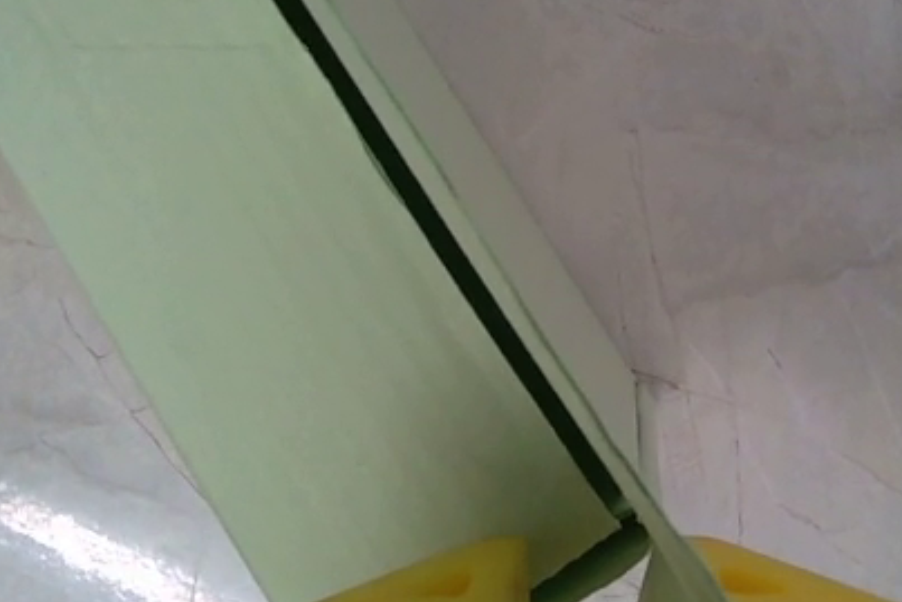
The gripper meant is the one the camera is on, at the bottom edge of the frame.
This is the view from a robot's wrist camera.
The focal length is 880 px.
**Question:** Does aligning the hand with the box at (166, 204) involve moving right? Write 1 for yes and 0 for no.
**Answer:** 0

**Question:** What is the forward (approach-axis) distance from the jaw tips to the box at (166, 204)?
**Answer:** 23 millimeters

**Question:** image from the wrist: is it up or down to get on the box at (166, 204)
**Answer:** up

